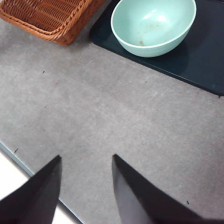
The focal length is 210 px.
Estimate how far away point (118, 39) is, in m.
0.31
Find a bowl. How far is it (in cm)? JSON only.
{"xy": [152, 25], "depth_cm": 36.8}
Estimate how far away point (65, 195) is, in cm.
31.4
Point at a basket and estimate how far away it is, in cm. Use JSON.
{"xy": [49, 16], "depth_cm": 45.6}
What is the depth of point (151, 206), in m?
0.07
